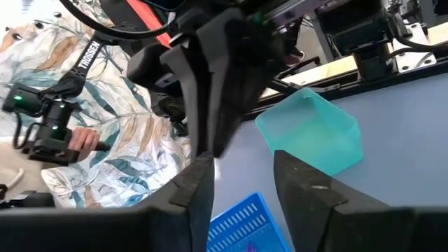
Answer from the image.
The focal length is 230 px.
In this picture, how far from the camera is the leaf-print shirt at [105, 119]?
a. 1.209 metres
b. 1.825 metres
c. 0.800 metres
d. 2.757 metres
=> b. 1.825 metres
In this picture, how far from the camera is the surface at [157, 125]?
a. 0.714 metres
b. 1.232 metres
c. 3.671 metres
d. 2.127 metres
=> d. 2.127 metres
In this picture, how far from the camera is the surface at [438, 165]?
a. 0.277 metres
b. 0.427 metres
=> a. 0.277 metres
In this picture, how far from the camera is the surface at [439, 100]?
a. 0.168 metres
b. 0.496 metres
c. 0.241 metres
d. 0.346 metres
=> d. 0.346 metres
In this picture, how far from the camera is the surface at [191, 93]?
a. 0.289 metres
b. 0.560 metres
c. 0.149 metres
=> c. 0.149 metres
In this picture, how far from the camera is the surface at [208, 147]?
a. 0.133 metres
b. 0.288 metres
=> a. 0.133 metres
